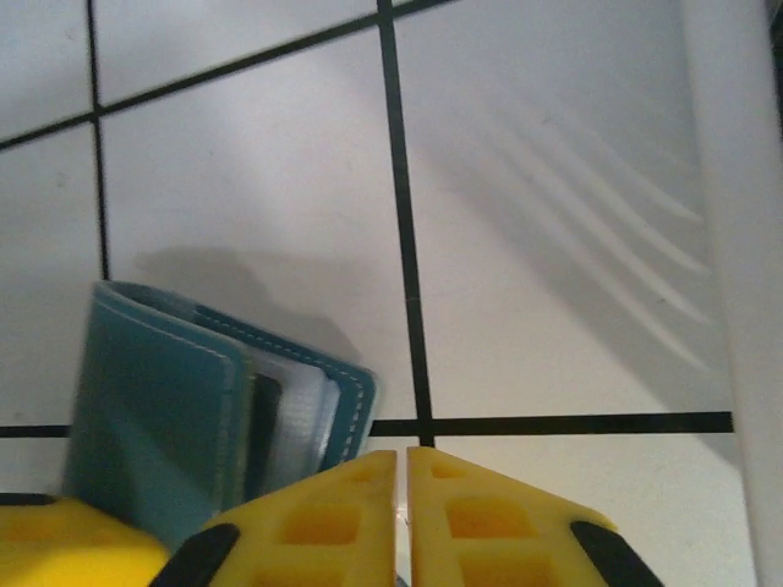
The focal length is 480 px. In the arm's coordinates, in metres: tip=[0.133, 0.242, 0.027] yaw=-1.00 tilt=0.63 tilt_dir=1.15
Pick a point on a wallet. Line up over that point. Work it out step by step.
Wallet: pixel (184, 404)
Spot straight below the gripper: (432, 451)
Offset right in the picture ≈ -0.050 m
Offset up in the picture ≈ 0.013 m
Picture right, in the arm's axes = (cos(yaw), sin(yaw)) = (cos(-1.00), sin(-1.00)) = (0.540, -0.841)
Picture up, in the arm's axes = (-sin(yaw), cos(yaw)) = (0.841, 0.540)
Move = offset right · picture right + offset up · picture up = -0.050 · (0.540, -0.841) + 0.013 · (0.841, 0.540) = (-0.016, 0.049) m
Target = tip + move = (0.133, 0.242) + (-0.016, 0.049) = (0.117, 0.291) m
Distance to move = √((-0.016)² + 0.049²) = 0.052 m
Lined up before the move (within 0.02 m)? 0.052 ≥ 0.02, so no
